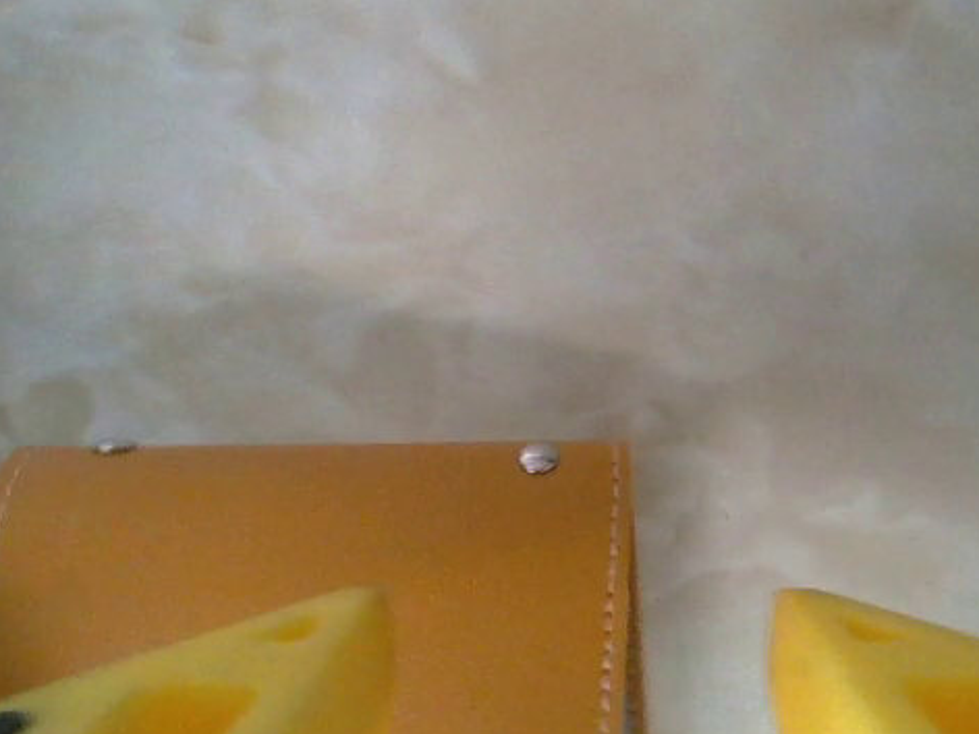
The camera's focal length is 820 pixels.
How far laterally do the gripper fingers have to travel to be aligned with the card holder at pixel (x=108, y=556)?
0.075 metres to the left or so.

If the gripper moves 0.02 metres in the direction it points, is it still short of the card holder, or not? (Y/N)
Y

